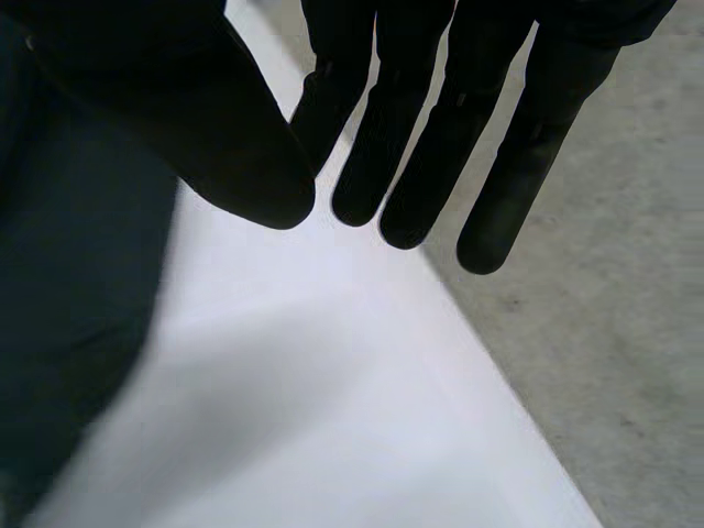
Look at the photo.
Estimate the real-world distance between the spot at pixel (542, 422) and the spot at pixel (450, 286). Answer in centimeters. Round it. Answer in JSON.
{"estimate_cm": 23}
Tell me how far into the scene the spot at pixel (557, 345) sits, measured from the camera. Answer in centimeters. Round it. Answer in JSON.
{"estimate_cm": 59}
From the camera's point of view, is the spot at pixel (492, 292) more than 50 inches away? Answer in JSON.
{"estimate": false}
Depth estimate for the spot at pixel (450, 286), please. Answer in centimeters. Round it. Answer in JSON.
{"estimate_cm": 67}
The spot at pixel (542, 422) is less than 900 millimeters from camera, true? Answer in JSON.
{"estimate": true}
